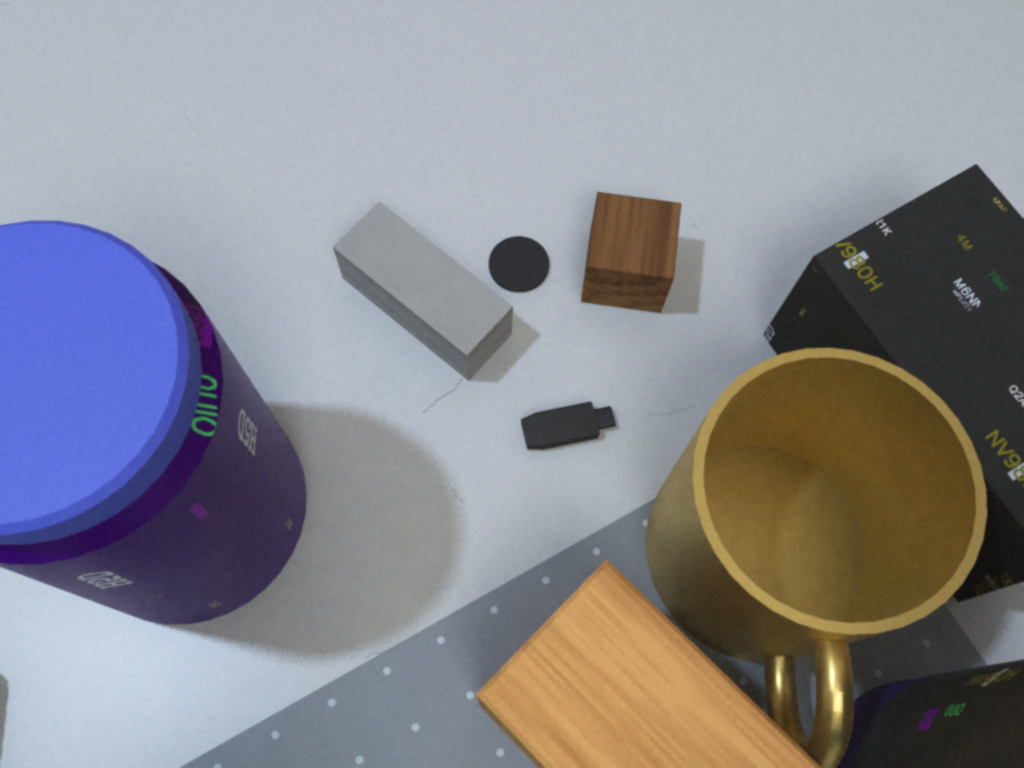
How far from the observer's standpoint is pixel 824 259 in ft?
1.10

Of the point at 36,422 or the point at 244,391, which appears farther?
the point at 244,391

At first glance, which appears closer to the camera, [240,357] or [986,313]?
[986,313]

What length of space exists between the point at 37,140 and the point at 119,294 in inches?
8.94

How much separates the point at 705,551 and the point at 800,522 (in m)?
0.10

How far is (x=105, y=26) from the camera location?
446 mm

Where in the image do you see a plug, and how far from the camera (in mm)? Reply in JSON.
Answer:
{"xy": [565, 425], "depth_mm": 381}

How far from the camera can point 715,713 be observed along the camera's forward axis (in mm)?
275

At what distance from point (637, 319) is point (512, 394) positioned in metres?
0.06

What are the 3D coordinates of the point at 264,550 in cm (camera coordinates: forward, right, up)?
(33.1, -8.0, -5.4)

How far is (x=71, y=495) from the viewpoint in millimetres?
225

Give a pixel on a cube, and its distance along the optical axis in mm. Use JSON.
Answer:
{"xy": [631, 252], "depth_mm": 377}

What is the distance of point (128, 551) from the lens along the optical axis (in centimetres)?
25.2

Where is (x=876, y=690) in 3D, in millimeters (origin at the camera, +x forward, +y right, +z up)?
(347, 124, -104)

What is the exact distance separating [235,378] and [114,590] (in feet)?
0.23

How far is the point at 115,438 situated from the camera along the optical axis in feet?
0.76

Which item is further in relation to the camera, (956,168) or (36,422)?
(956,168)

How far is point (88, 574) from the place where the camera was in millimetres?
258

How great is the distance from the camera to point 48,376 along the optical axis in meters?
0.23
